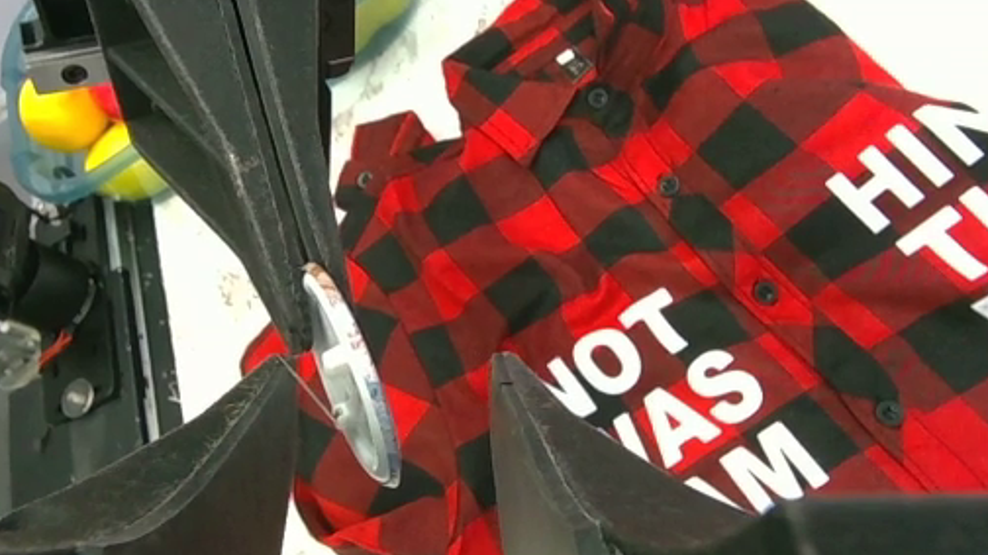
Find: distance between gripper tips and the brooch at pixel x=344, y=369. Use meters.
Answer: Approximately 0.017 meters.
